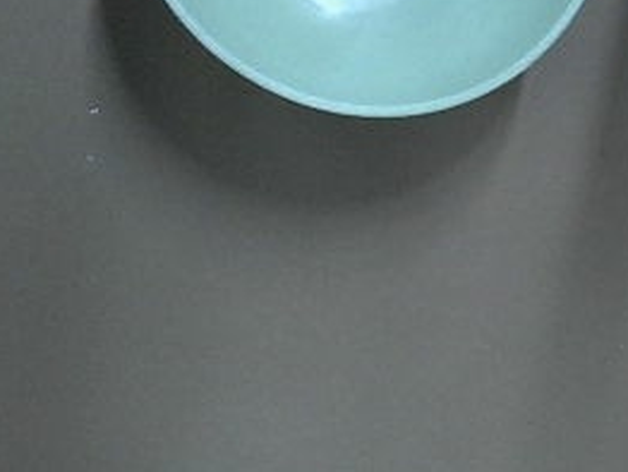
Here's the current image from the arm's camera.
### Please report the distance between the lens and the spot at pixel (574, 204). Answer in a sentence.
The range from the camera to the spot at pixel (574, 204) is 14.2 in.

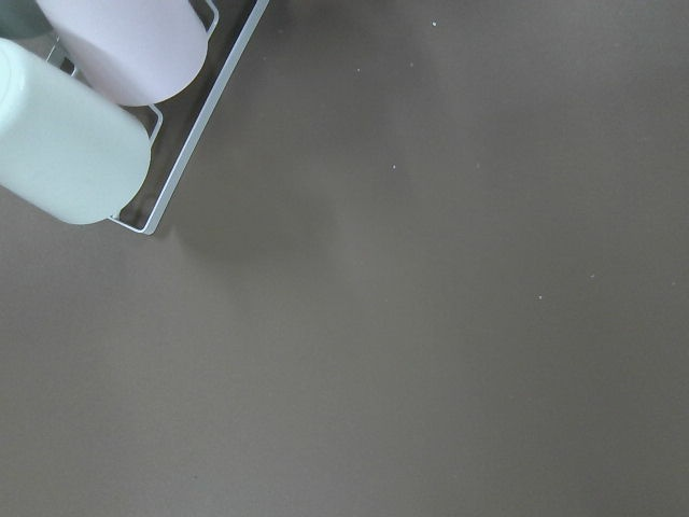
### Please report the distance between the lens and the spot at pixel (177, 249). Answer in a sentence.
The range from the camera to the spot at pixel (177, 249) is 14.0 in.

